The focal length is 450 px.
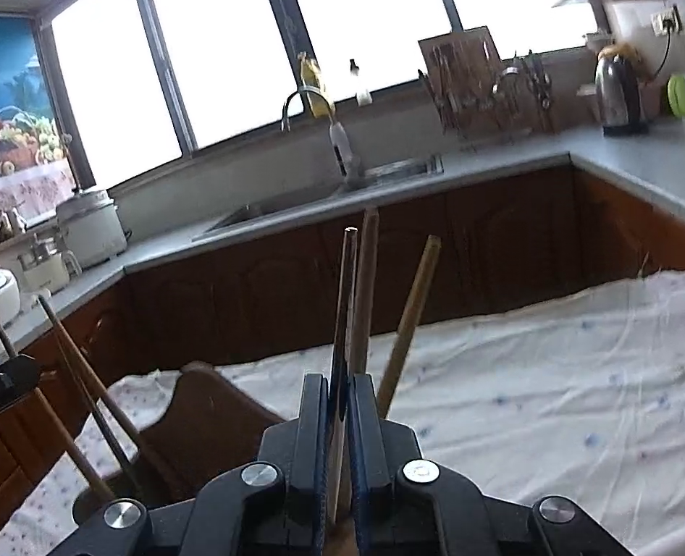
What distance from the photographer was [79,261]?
1.535 metres

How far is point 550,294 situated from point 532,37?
1089mm

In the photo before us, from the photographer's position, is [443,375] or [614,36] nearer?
[443,375]

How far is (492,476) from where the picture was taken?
290 mm

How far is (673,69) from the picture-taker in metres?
1.040

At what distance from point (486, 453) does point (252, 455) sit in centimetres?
20.7

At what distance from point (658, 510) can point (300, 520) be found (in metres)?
0.267

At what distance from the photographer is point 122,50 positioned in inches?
71.39

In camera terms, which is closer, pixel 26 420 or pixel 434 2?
pixel 26 420

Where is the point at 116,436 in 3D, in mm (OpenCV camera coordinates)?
(-280, 199, 481)

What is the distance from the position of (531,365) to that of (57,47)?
2626 mm

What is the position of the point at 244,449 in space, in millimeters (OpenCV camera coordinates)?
(-43, 76, 184)

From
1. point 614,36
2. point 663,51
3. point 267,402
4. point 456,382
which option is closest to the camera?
point 456,382

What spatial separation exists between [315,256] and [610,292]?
0.905 metres

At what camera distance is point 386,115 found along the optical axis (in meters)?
1.621

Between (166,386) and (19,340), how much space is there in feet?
2.305

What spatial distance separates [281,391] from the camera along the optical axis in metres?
0.477

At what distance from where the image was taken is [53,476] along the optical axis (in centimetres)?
42.0

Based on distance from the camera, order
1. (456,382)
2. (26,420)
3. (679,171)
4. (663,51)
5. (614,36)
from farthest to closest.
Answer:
1. (614,36)
2. (663,51)
3. (26,420)
4. (679,171)
5. (456,382)

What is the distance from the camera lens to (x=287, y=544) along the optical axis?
0.216 ft

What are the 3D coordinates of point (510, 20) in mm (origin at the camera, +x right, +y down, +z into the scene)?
(689, -1041, 1503)

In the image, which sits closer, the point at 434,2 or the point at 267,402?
the point at 267,402

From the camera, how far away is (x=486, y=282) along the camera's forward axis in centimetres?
119.8
